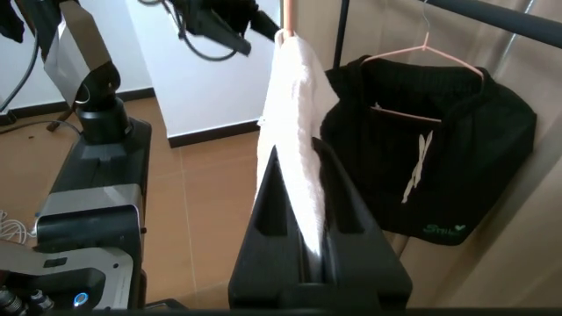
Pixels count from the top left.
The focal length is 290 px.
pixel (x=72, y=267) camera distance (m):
0.39
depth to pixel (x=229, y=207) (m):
1.57
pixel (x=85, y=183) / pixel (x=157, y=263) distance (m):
0.94
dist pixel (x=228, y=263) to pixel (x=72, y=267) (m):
0.98
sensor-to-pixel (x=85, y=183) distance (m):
0.50
